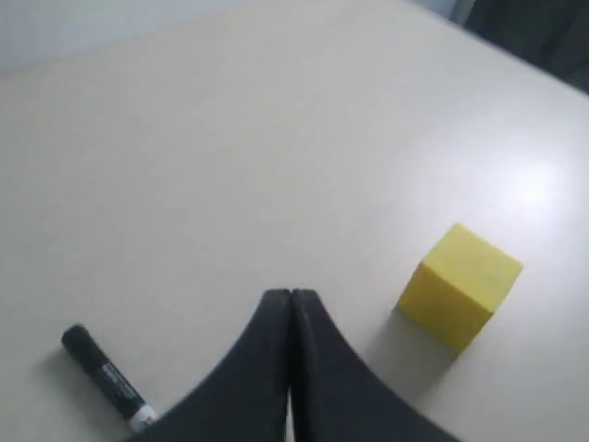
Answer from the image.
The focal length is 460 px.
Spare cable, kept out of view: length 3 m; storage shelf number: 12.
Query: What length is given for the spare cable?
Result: 3 m
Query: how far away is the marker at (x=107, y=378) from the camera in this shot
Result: 314 millimetres.
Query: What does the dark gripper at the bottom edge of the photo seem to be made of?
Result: It seems to be made of black plastic or a similar dark, matte material.
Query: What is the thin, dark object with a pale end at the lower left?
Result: It looks like a marker pen.
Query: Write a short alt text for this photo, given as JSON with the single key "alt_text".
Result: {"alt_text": "A robot gripper above a pale table with a yellow block and a dark marker on it."}
